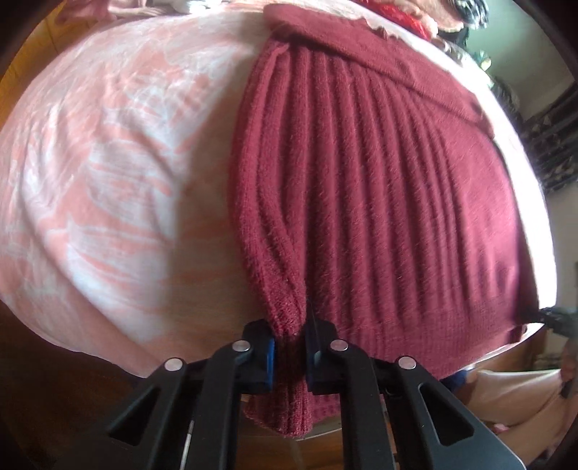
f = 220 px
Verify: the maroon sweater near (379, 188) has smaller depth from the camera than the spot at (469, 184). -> Yes.
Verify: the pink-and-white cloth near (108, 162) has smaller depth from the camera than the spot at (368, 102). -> Yes.
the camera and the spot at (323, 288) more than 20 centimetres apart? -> No.
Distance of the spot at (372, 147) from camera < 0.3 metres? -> Yes.
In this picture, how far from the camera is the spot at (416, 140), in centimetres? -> Approx. 19.6 centimetres.
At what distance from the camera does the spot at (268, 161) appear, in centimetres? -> Approx. 15.0 centimetres.
